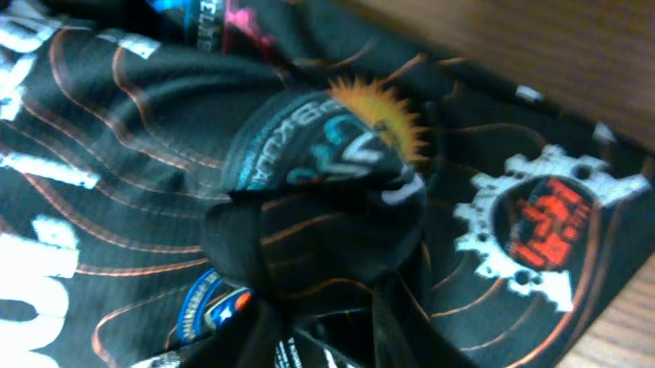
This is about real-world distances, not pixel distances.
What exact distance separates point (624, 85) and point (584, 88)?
1.1 centimetres

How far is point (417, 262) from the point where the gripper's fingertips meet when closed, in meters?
0.030

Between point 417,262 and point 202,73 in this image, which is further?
point 417,262

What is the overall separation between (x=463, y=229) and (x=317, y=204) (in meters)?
0.049

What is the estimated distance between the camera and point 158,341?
0.298 feet

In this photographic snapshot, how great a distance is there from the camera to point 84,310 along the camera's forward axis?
84 millimetres

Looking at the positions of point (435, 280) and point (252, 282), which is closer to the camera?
point (252, 282)

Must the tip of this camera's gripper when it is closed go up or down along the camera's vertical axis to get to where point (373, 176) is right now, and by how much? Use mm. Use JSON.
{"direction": "up", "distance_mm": 36}

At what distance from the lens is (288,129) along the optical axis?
0.258ft

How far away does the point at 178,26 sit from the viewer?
0.261ft

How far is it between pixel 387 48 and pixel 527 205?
6.2cm

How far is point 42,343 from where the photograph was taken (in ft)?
0.281

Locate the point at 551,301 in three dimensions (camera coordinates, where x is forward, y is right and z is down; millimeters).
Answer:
(98, 67, 35)

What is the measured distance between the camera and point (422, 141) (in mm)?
97

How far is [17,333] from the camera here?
8.4 centimetres

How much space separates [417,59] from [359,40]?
0.017 m

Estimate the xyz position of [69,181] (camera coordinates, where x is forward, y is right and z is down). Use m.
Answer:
(0.077, -0.060, 0.000)

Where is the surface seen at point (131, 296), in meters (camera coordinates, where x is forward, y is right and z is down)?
(0.086, -0.050, 0.030)

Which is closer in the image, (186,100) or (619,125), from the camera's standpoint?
(186,100)

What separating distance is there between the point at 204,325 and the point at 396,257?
57mm

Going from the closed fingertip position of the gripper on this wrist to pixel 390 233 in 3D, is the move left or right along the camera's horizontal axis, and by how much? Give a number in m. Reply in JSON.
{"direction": "right", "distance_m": 0.017}

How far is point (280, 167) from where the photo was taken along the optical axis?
3.19 inches

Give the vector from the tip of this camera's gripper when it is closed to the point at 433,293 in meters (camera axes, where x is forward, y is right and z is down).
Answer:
(0.009, 0.034, 0.000)

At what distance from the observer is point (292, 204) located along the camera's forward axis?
3.28 inches

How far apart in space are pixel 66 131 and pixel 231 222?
4.1cm
